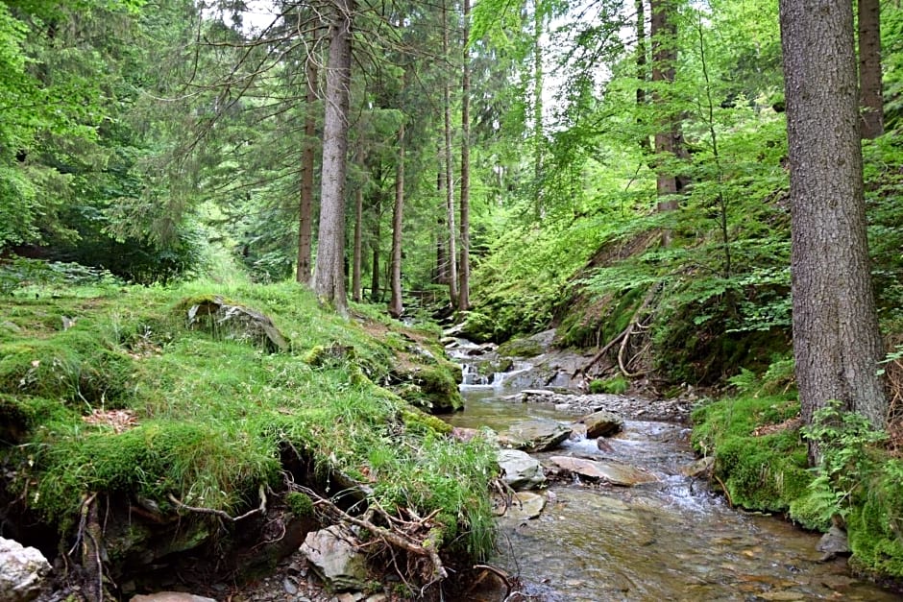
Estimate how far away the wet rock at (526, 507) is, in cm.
479.7
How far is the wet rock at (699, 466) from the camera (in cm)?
573.0
